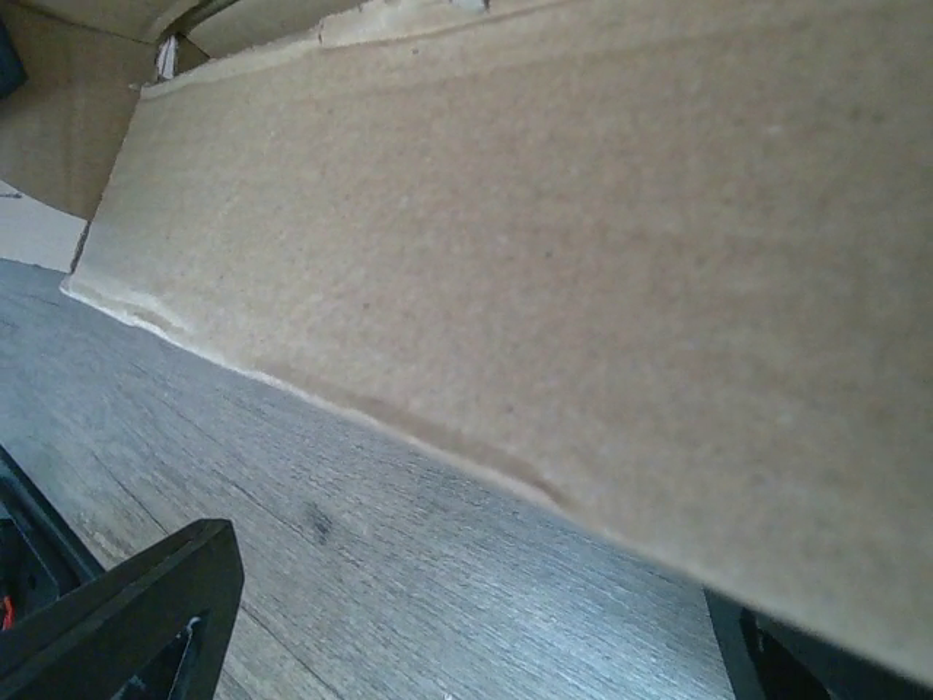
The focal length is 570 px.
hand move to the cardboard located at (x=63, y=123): 3.2 inches left, 2.6 inches up, 1.8 inches forward.
